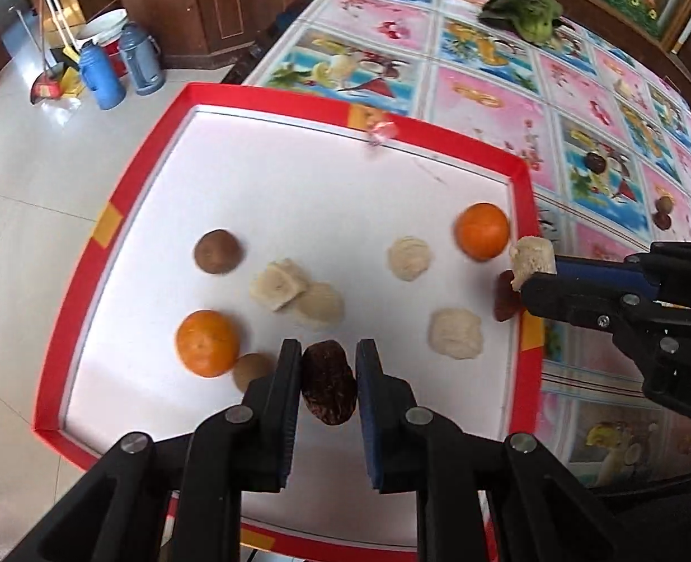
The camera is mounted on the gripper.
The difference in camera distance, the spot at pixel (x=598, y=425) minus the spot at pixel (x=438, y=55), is -130 mm.
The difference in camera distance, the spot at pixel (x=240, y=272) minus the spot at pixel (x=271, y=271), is 28 mm.
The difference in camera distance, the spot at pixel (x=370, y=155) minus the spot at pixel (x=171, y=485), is 168 mm.
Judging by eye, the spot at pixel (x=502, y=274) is 202 mm from the camera.
